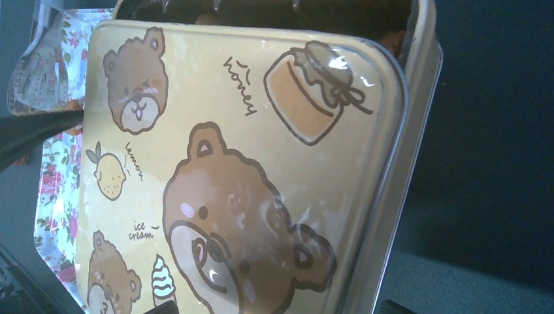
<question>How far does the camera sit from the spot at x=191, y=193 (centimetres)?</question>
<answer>The depth is 12.5 centimetres.</answer>
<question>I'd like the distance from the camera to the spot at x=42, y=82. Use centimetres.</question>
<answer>It's roughly 29.0 centimetres from the lens.</answer>
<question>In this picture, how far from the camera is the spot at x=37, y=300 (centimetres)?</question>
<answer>Somewhere near 38.7 centimetres.</answer>
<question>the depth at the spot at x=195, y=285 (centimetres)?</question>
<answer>The spot at x=195, y=285 sits about 12.4 centimetres away.</answer>
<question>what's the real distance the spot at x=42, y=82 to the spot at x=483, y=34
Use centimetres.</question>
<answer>About 37.1 centimetres apart.</answer>
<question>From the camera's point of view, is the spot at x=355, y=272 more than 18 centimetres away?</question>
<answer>no</answer>
